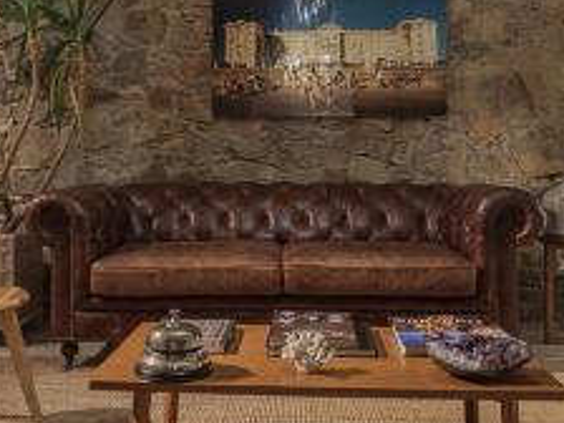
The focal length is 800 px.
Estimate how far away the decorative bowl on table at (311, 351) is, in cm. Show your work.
Opposite edges: (280, 351), (334, 351)
Real span ≈ 14.7 cm
Apparent span = 334 − 280 = 54 px
Depth = focal length × real span ÷ apparent span = 800 × 14.7 ÷ 54 = 217.8 cm
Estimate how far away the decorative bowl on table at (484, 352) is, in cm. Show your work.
Opposite edges: (427, 354), (529, 348)
Real span ≈ 26.6 cm
Apparent span = √((529 − 427)² + (354 − 348)²) = 102 px
Depth = focal length × real span ÷ apparent span = 800 × 26.6 ÷ 102 = 208.6 cm
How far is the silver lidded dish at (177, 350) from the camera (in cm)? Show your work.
Opposite edges: (136, 363), (210, 363)
Real span ≈ 19.3 cm
Apparent span = 210 − 136 = 74 px
Depth = focal length × real span ÷ apparent span = 800 × 19.3 ÷ 74 = 208.6 cm
